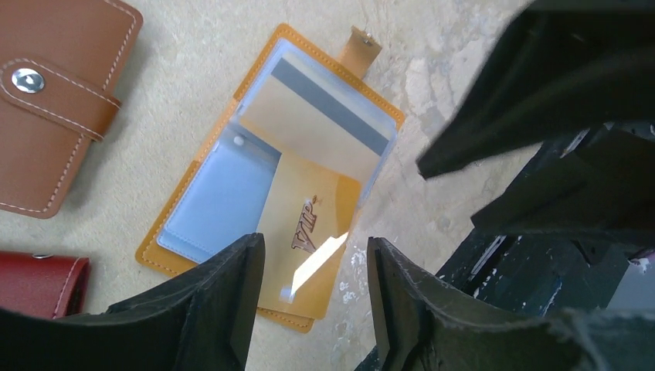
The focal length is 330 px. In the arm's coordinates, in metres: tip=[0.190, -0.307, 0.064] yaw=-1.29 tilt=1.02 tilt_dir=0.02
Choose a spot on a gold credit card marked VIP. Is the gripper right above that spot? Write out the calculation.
Gold credit card marked VIP: at (309, 220)
Spot straight below the gripper: (287, 239)
Gap right in the picture ≈ 0.013 m
Gap up in the picture ≈ 0.011 m
Picture right, in the arm's axes = (cos(yaw), sin(yaw)) = (cos(-1.29), sin(-1.29)) = (0.277, -0.961)
Picture up, in the arm's axes = (-sin(yaw), cos(yaw)) = (0.961, 0.277)
Move = gap right × picture right + gap up × picture up = 0.013 × (0.277, -0.961) + 0.011 × (0.961, 0.277) = (0.014, -0.009) m
Goal = tip + move = (0.190, -0.307) + (0.014, -0.009) = (0.204, -0.316) m
Distance to move = √(0.014² + (-0.009)²) = 0.017 m
Lined up (within 0.02 m)? 0.017 < 0.02, so yes
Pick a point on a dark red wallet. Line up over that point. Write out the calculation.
Dark red wallet: at (39, 282)
Spot straight below the gripper: (287, 239)
Gap right in the picture ≈ -0.108 m
Gap up in the picture ≈ -0.017 m
Picture right, in the arm's axes = (cos(yaw), sin(yaw)) = (cos(-1.29), sin(-1.29)) = (0.277, -0.961)
Picture up, in the arm's axes = (-sin(yaw), cos(yaw)) = (0.961, 0.277)
Move = gap right × picture right + gap up × picture up = -0.108 × (0.277, -0.961) + (-0.017) × (0.961, 0.277) = (-0.046, 0.099) m
Goal = tip + move = (0.190, -0.307) + (-0.046, 0.099) = (0.144, -0.208) m
Distance to move = √((-0.046)² + 0.099²) = 0.109 m
Lined up before the move (within 0.02 m)? 0.109 ≥ 0.02, so no
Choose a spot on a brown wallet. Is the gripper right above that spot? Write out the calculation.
Brown wallet: at (54, 101)
Spot straight below the gripper: (287, 239)
Gap right in the picture ≈ -0.107 m
Gap up in the picture ≈ 0.058 m
Picture right, in the arm's axes = (cos(yaw), sin(yaw)) = (cos(-1.29), sin(-1.29)) = (0.277, -0.961)
Picture up, in the arm's axes = (-sin(yaw), cos(yaw)) = (0.961, 0.277)
Move = gap right × picture right + gap up × picture up = -0.107 × (0.277, -0.961) + 0.058 × (0.961, 0.277) = (0.026, 0.119) m
Goal = tip + move = (0.190, -0.307) + (0.026, 0.119) = (0.216, -0.188) m
Distance to move = √(0.026² + 0.119²) = 0.122 m
Lined up (within 0.02 m)? 0.122 ≥ 0.02, so no
